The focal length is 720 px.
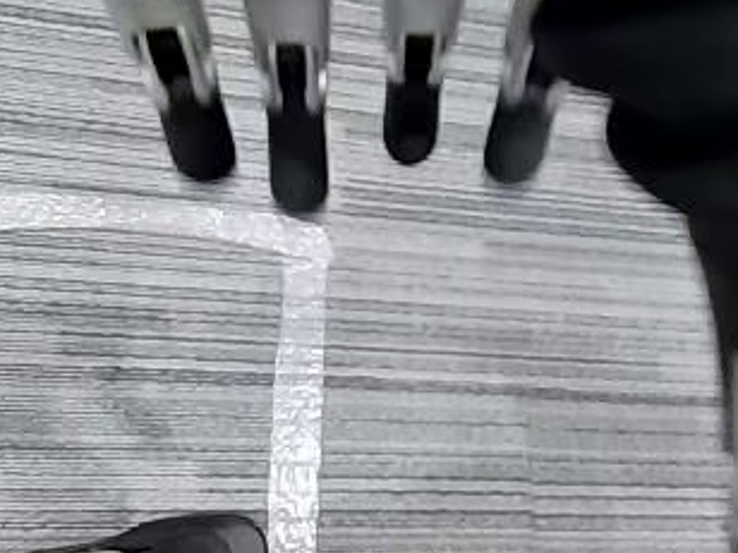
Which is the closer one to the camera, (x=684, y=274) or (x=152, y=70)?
(x=152, y=70)

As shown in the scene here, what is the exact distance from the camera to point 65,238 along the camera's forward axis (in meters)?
0.582

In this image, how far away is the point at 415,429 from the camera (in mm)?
606

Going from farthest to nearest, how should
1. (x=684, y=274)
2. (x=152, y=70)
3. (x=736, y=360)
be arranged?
1. (x=684, y=274)
2. (x=152, y=70)
3. (x=736, y=360)

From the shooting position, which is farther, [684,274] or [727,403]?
[684,274]

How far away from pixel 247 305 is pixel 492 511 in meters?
0.268

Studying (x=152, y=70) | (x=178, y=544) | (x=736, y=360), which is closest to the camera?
(x=736, y=360)

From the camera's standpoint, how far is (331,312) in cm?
61.6

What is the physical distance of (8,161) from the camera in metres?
0.585

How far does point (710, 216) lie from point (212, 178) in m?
0.132

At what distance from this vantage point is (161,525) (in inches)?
20.63

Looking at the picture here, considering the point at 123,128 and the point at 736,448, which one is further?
the point at 123,128

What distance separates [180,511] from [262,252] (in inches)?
8.55

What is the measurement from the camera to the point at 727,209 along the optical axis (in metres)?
0.063

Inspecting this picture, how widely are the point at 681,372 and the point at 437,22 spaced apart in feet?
2.027

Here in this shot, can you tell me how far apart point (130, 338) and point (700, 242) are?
0.545 meters

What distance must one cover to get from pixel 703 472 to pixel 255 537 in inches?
15.99

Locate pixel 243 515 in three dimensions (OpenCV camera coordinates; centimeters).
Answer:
(-9.8, 18.6, 56.1)

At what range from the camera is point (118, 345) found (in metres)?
0.572

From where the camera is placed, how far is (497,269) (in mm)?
660

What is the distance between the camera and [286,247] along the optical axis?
2.036 feet

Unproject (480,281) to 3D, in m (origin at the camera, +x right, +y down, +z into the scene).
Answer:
(0.101, 0.004, 0.653)

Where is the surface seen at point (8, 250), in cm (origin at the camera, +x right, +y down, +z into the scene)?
(-28.2, -2.1, 57.0)
